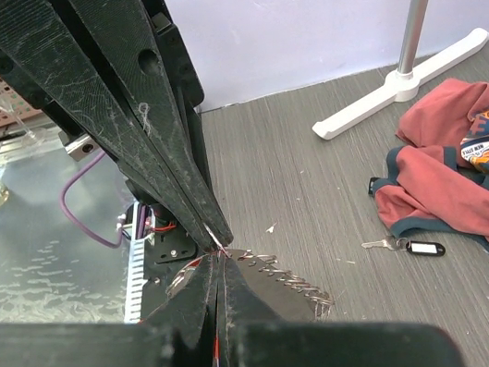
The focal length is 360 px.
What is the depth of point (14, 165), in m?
0.830
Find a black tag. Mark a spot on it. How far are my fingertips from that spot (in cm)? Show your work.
Where the fingertips would meet: pixel (217, 264), depth ≈ 14.9 cm
Black tag: pixel (416, 248), depth ≈ 48.3 cm
Ahead = object depth − fingertip depth = 48.3 − 14.9 = 33.4 cm
Right of the fingertips ≈ 26.1 cm
Down from the fingertips ≈ 1.9 cm
Straight-line distance = √(ahead² + right² + down²) = √(33.4² + 26.1² + 1.9²) = 42.4 cm
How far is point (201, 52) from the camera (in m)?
0.721
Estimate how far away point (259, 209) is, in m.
0.591
